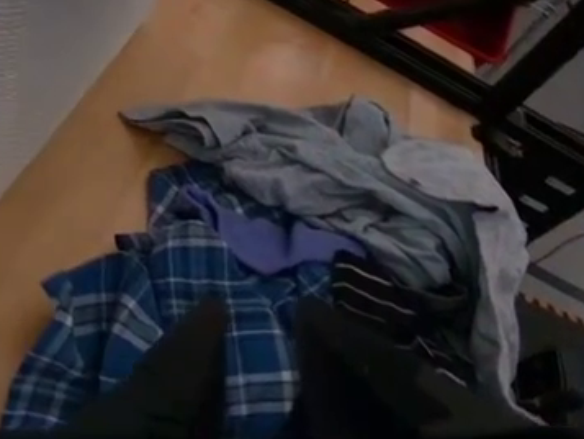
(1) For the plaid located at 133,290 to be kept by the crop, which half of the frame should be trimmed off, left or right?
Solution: right
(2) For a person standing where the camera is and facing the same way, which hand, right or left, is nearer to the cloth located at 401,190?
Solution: right
